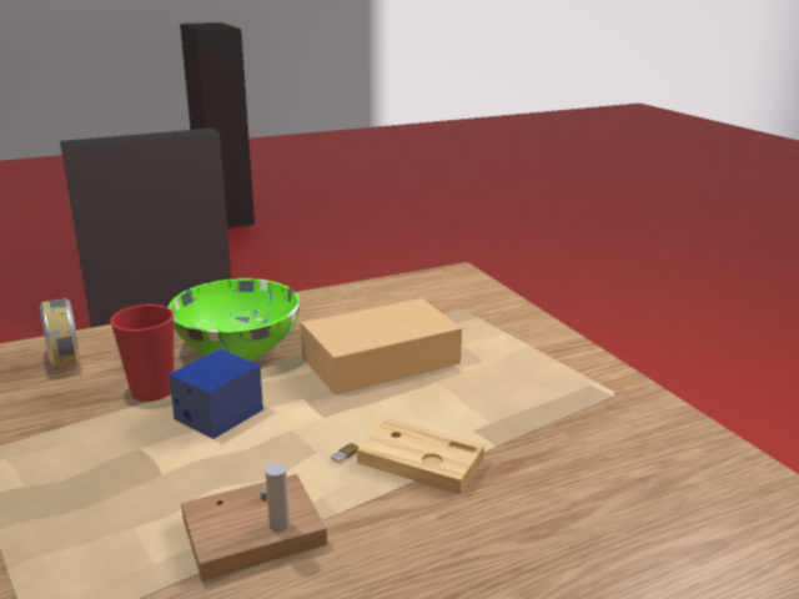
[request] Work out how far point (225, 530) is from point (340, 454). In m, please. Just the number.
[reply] 0.16
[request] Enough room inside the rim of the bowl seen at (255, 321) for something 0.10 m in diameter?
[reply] Yes
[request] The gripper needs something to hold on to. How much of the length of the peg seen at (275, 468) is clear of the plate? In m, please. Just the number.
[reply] 0.06
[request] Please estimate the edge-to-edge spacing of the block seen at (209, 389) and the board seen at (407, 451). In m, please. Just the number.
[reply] 0.15
